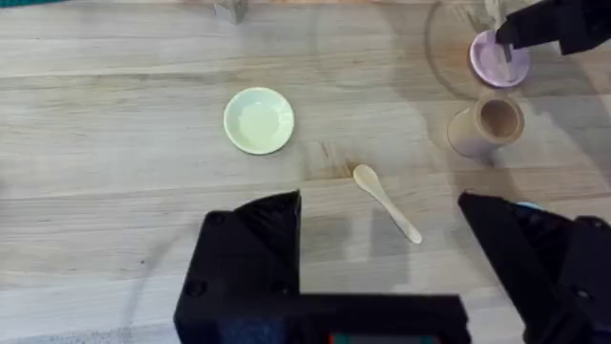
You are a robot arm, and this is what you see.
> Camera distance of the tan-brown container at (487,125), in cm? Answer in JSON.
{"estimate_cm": 40.7}
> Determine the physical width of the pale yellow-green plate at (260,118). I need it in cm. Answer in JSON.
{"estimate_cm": 7.8}
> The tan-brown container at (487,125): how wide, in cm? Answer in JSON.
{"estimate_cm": 5.3}
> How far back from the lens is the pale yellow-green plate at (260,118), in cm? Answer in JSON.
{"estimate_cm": 40.5}
